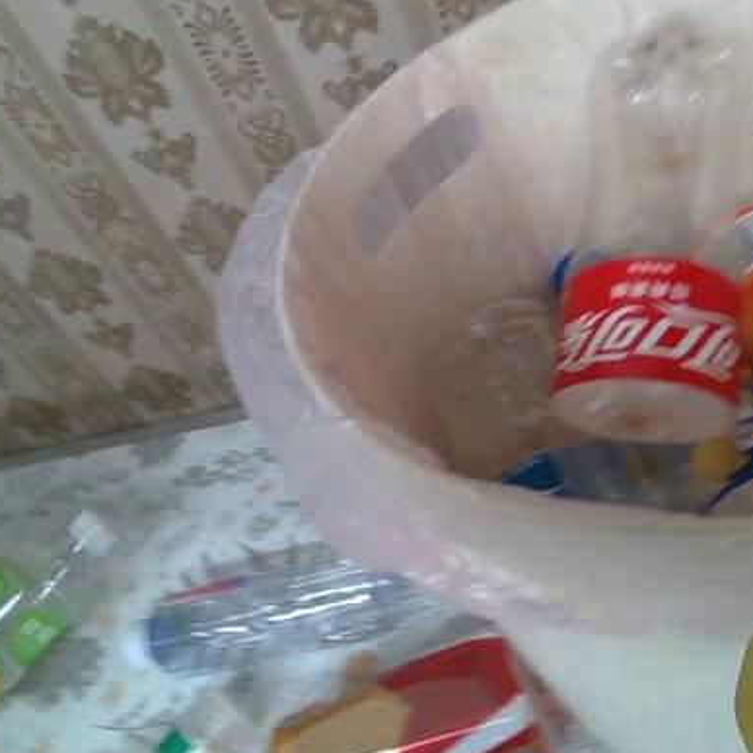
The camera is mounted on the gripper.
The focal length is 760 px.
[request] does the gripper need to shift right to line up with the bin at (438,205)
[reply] yes
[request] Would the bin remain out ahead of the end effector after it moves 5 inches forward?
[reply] yes
